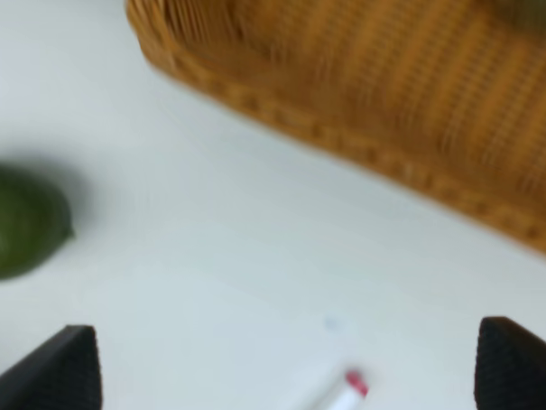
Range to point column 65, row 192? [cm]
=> Roughly 27.6 cm
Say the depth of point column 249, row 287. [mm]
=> Roughly 288 mm
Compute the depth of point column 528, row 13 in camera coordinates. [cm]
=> Roughly 25.4 cm
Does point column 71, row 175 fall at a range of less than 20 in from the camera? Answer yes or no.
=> Yes
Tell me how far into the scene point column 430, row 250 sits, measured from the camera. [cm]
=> Roughly 29.7 cm
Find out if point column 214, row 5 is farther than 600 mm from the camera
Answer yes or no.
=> No
